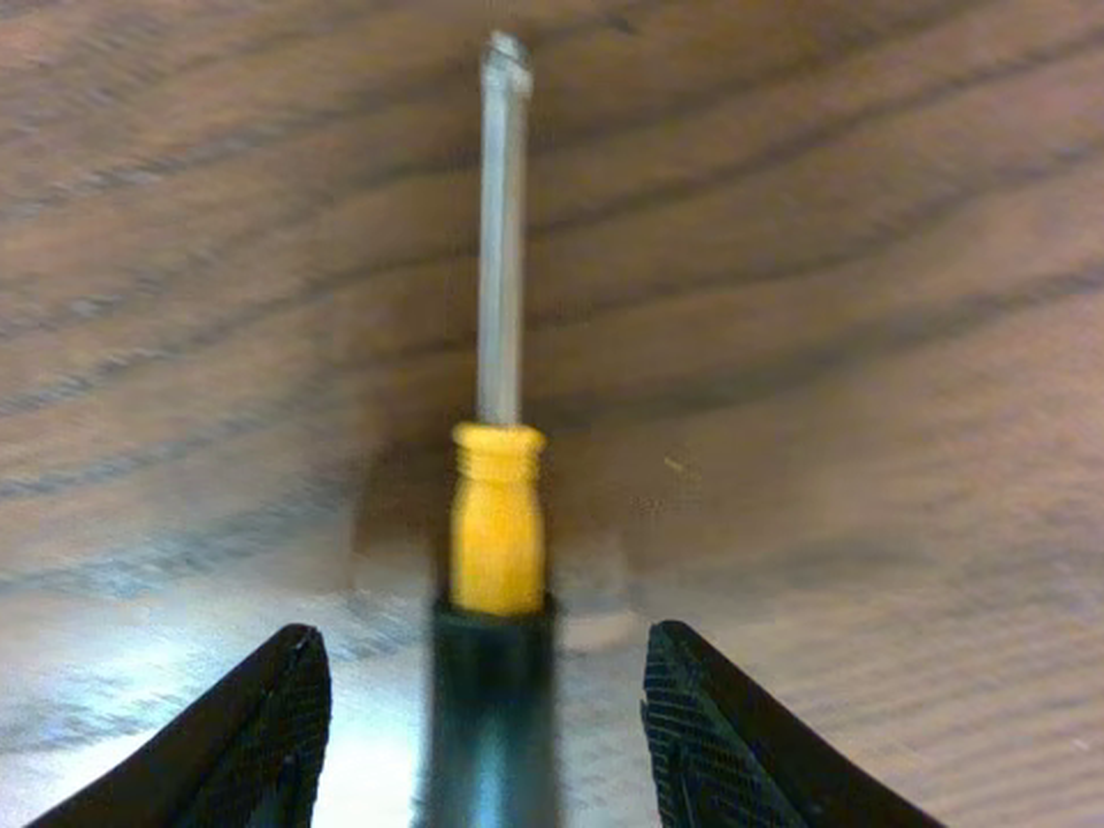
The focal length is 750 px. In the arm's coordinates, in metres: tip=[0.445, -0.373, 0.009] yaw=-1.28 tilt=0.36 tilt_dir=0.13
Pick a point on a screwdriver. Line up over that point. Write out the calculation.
Screwdriver: pixel (504, 663)
Spot straight below the gripper: (469, 661)
Error right in the image ≈ 0.004 m
Error up in the image ≈ 0.000 m
Image right, in the arm's axes = (cos(yaw), sin(yaw)) = (cos(-1.28), sin(-1.28)) = (0.287, -0.958)
Image up, in the arm's axes = (-sin(yaw), cos(yaw)) = (0.958, 0.287)
Move = error right · image right + error up · image up = 0.004 · (0.287, -0.958) + 0.000 · (0.958, 0.287) = (0.001, -0.004) m
Goal = tip + move = (0.445, -0.373) + (0.001, -0.004) = (0.446, -0.377) m
Distance to move = √(0.001² + (-0.004)²) = 0.004 m
Lined up already (within 0.02 m)? 0.004 < 0.02, so yes
